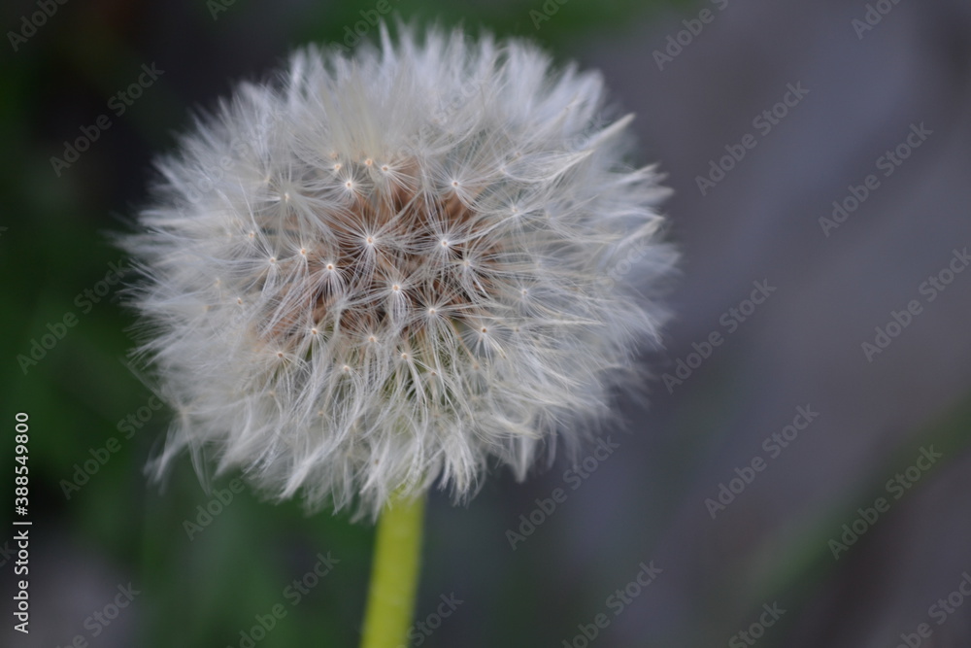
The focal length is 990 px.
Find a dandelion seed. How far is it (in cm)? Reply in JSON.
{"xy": [351, 307], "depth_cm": 7.9}
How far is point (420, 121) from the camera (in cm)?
8.1
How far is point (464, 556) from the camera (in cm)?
11.6
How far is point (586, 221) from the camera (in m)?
0.085
